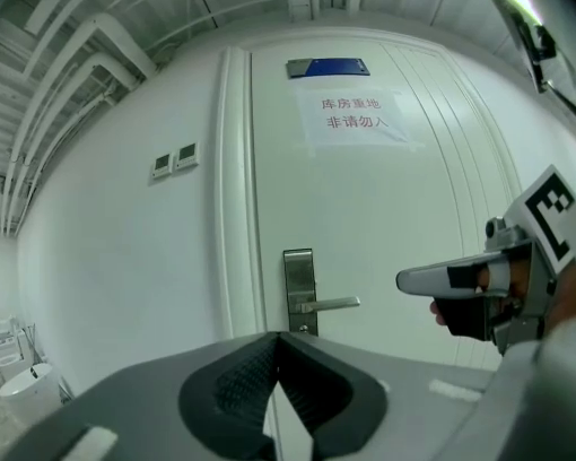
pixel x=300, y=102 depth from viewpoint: 46.7 cm
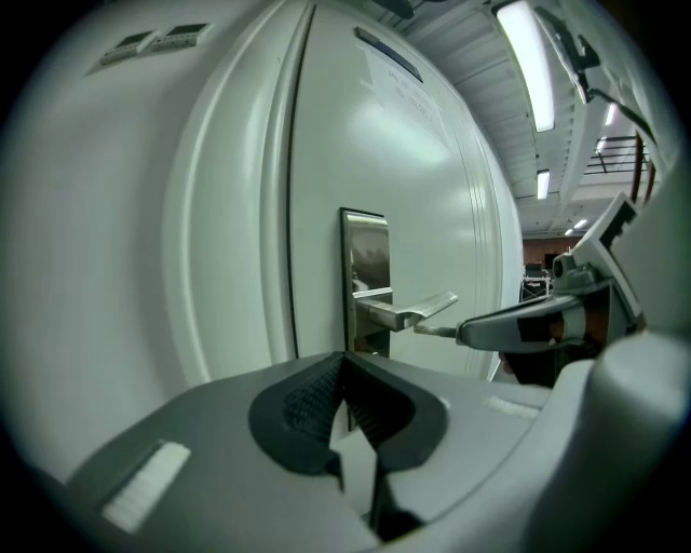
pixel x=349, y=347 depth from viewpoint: 18.7 cm
